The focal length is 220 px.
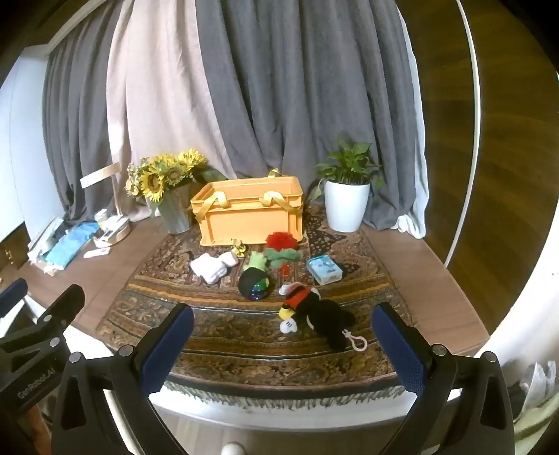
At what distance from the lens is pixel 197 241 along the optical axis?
0.617 m

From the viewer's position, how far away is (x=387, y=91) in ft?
1.478

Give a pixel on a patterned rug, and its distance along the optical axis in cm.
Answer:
(245,336), 34.0 cm

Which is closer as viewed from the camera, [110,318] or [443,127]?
[110,318]

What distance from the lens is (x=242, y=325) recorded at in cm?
36.0

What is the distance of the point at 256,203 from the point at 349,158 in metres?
0.270

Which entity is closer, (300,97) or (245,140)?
(300,97)

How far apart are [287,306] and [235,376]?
0.146 m

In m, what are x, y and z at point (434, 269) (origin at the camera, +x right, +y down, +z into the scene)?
(0.396, 0.075, 0.459)

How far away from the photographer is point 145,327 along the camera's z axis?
341mm

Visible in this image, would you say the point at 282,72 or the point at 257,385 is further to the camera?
the point at 282,72

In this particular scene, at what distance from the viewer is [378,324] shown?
0.307 feet

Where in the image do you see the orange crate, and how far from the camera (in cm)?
(250, 214), 54.6 cm

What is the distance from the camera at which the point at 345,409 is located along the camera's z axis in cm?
22.0

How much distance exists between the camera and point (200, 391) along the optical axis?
247 mm

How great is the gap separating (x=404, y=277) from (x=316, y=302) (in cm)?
25.7

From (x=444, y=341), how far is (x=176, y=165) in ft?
2.529

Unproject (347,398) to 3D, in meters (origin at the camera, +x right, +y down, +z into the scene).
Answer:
(0.090, 0.222, 0.233)

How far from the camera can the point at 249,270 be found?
15.91 inches
